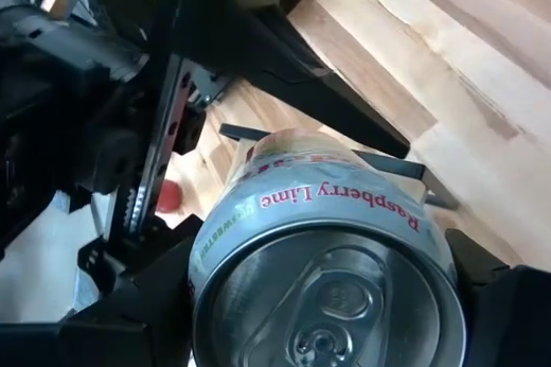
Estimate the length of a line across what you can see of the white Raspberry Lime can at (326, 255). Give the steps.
Physical span ≈ 6.0 cm
Edge pixels: (191, 255), (451, 255)
Span in the image = 451 - 191 = 260 px
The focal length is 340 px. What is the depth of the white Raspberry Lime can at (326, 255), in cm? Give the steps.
Depth = focal length × physical span / span in the image = 340 × 6.0 / 260 = 7.8 cm
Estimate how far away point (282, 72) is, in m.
0.110
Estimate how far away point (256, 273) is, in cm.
7.5
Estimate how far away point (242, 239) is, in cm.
7.3
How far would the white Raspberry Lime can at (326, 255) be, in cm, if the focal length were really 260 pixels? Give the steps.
Depth = focal length × physical span / span in the image = 260 × 6.0 / 260 = 6.0 cm
